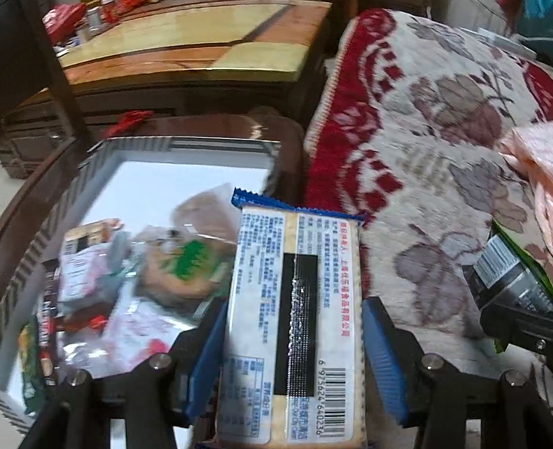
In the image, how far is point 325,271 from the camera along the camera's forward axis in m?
0.123

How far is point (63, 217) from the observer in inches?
10.47

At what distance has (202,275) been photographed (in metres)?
0.183

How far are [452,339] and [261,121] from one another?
0.335 metres

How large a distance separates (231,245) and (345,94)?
34.8 cm

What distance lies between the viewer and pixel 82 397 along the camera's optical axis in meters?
0.059

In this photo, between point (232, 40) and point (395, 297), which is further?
point (232, 40)

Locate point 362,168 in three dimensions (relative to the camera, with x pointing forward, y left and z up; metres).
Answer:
(0.334, -0.101, 0.066)

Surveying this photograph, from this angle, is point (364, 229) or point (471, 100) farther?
point (471, 100)

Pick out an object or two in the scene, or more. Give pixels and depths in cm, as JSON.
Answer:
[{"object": "green packet", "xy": [512, 276], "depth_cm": 10.8}, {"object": "dark wooden stool", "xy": [289, 132], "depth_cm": 36.2}, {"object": "blue-edged cracker packet", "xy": [294, 329], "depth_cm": 10.9}, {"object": "wooden table", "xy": [202, 45], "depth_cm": 59.0}]

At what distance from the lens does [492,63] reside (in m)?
0.400

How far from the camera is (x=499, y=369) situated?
0.585ft

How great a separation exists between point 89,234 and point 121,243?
0.212ft

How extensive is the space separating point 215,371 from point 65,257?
0.222 metres

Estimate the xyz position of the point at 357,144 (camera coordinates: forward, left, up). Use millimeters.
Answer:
(367, -105, 105)

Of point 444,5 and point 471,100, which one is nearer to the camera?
point 471,100

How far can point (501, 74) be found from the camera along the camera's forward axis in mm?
380

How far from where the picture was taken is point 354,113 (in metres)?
0.421
